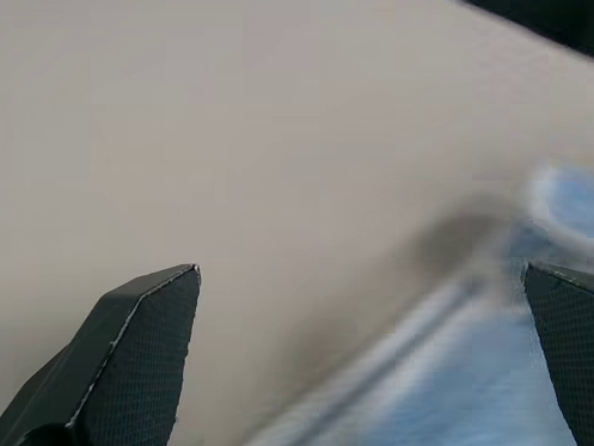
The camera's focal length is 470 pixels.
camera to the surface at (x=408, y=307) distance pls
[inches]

Around 7.1 inches.

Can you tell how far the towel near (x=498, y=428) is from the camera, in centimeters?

Around 13.7 centimeters.

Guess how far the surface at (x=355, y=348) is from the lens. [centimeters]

Around 15.9 centimeters.

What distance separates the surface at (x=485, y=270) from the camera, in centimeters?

Around 20.2 centimeters.

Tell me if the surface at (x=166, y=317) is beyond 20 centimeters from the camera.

No.

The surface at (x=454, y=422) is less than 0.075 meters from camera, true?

No.

